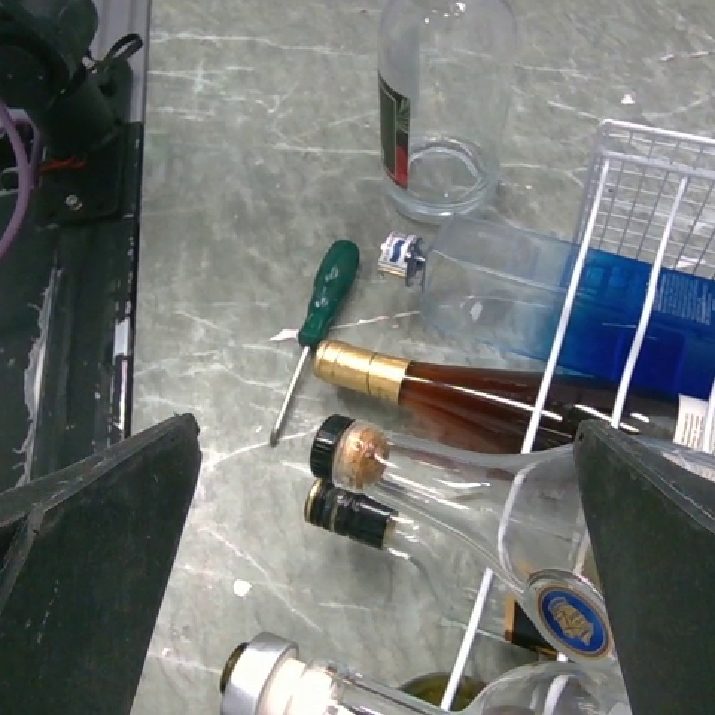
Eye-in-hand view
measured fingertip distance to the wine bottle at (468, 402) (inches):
9.6
